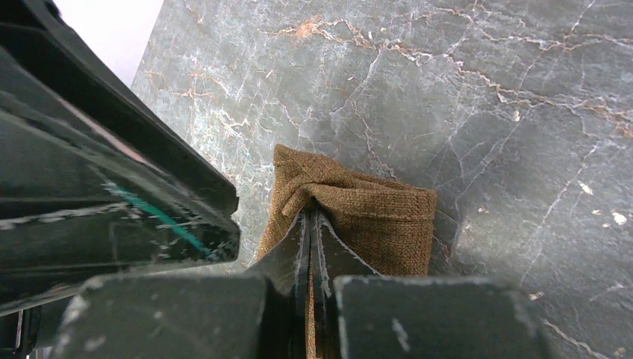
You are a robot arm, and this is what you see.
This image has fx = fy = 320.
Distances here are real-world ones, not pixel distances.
Work out how far the spot at pixel (364,213) is from the spot at pixel (92,81). Reply in plain English.
They're about 3.8 inches apart.

Which of these two is further from the camera: the spot at pixel (39,93), the spot at pixel (491,88)? Reply in plain English.
The spot at pixel (491,88) is the more distant one.

Estimate the camera's range to the spot at pixel (459,229). Reply in plain English.
Estimated at 4.6 inches.

What's the z-distance of the spot at pixel (598,173) from the camera? Reply in plain English.
The spot at pixel (598,173) sits about 3.6 inches away.

Tell me how far into the scene the spot at pixel (92,81) sits, measured from the camera. Reply in plain English.
3.7 inches or so.

Along the viewing direction, how far away is the spot at pixel (364,213)? Reply in plain English.
About 4.6 inches.

